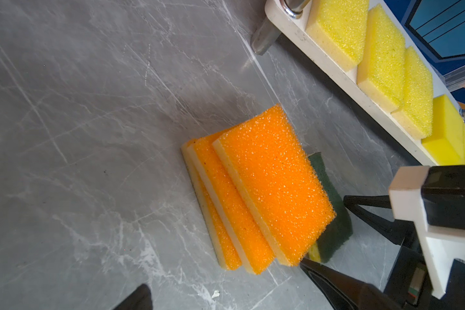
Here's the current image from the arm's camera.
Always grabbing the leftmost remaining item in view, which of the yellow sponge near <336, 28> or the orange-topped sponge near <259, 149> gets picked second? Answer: The yellow sponge
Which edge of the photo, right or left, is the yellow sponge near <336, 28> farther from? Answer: Left
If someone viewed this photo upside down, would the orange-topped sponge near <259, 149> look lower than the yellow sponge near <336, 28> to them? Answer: No
